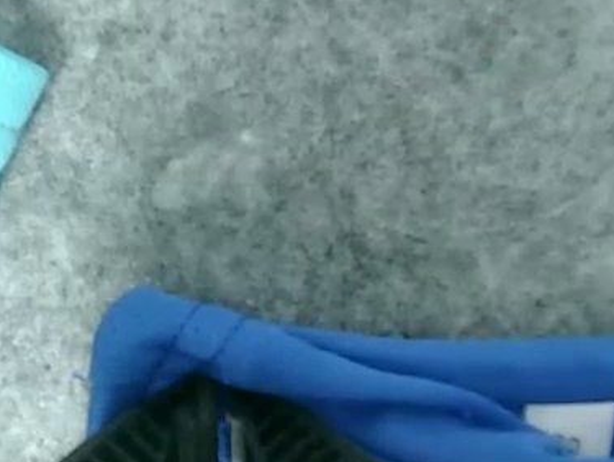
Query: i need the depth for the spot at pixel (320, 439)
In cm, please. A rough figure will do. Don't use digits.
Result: eleven centimetres
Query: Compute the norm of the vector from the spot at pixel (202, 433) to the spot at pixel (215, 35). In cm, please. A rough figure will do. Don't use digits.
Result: six centimetres
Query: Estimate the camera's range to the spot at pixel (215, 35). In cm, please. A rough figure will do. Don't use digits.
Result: eleven centimetres
